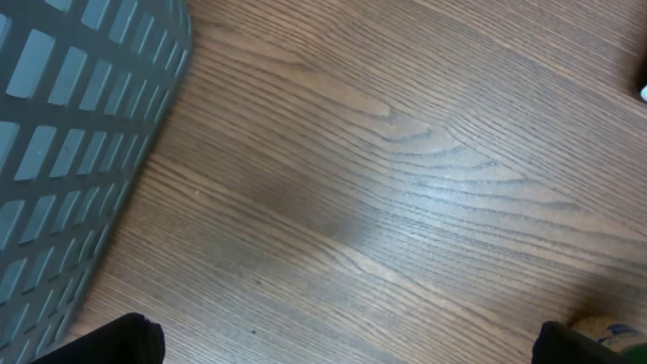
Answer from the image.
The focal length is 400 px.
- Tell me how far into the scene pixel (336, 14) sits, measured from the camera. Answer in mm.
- 338 millimeters
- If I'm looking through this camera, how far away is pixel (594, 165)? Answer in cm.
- 33.3 centimeters
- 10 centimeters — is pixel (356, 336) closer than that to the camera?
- No
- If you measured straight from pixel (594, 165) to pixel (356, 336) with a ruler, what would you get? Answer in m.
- 0.256 meters
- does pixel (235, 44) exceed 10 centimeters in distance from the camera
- Yes
